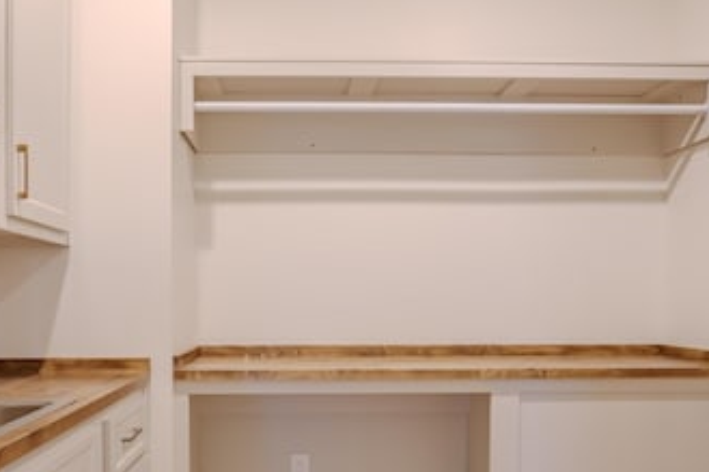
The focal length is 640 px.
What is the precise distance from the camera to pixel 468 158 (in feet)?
8.92

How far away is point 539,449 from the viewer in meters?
2.12

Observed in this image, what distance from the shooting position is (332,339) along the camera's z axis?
260 centimetres

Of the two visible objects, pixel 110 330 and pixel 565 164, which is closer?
pixel 110 330

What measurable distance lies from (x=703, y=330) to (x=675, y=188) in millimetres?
595

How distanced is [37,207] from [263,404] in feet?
3.99

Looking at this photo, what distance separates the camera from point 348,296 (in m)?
2.63

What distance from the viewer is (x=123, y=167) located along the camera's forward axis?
2042 mm

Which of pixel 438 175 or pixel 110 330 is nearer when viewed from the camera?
pixel 110 330

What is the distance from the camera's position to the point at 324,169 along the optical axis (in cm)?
264

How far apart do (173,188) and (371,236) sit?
896mm

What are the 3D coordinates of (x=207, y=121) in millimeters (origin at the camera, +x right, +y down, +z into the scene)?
(-593, -446, 2571)

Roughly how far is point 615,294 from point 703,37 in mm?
999

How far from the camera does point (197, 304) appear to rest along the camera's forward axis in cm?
251

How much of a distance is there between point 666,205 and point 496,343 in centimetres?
89

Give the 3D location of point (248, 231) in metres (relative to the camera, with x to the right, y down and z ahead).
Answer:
(-0.44, -0.01, 2.59)

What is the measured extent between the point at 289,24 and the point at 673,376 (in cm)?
193

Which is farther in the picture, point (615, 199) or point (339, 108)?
point (615, 199)

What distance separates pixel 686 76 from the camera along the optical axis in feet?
7.99

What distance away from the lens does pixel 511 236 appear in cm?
272

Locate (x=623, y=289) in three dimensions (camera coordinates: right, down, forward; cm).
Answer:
(110, 24, 274)
